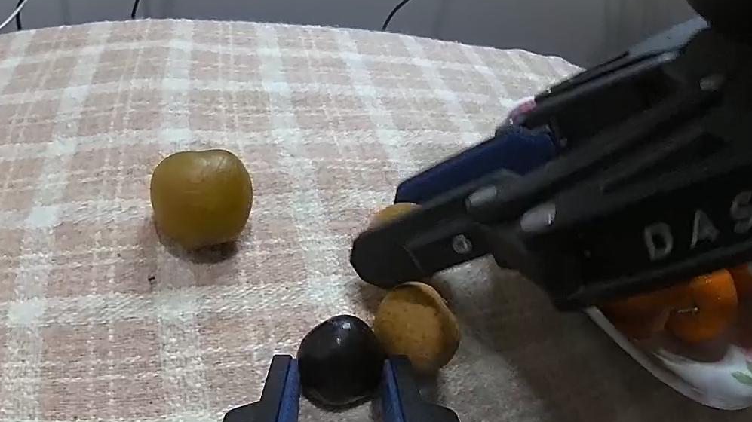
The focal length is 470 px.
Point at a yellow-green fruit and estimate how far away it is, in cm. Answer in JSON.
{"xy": [201, 194], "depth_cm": 13.2}
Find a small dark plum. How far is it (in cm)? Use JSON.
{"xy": [339, 356], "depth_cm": 11.6}
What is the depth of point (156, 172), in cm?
13.5
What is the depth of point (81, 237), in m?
0.14
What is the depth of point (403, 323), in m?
0.13
